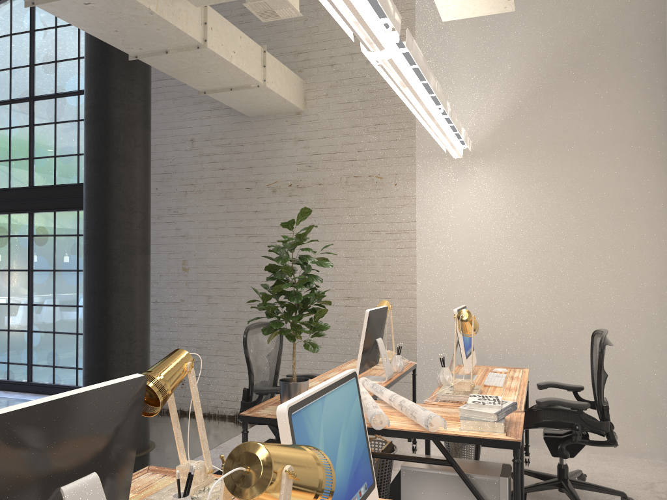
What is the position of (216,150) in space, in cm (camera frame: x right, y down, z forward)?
(-119, -111, 587)

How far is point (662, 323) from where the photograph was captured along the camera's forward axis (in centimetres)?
448

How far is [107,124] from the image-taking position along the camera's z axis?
181 inches

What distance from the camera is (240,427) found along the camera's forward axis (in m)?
5.45

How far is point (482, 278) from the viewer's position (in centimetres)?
495

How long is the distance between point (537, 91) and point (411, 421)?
3258mm

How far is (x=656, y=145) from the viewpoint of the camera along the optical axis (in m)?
4.52

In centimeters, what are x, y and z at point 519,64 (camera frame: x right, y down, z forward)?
(157, -165, 488)

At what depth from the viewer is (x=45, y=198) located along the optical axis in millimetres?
6956

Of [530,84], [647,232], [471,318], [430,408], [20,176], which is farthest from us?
[20,176]

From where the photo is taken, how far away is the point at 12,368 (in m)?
7.19

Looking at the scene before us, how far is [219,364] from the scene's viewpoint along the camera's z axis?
581cm

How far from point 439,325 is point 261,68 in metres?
2.65

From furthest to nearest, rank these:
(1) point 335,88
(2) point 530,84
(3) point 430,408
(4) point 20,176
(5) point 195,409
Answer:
(4) point 20,176 > (1) point 335,88 > (2) point 530,84 > (3) point 430,408 > (5) point 195,409

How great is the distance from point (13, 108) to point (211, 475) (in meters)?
6.91

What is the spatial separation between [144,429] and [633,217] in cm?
429

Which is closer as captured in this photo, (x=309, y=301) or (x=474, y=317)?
(x=309, y=301)

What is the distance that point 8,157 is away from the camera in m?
7.26

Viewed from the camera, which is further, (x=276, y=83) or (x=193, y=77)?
(x=276, y=83)

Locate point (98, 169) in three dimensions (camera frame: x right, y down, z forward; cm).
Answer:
(-187, -71, 459)

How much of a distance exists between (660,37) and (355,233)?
2.91m

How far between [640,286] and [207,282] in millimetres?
3932

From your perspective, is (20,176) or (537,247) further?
(20,176)
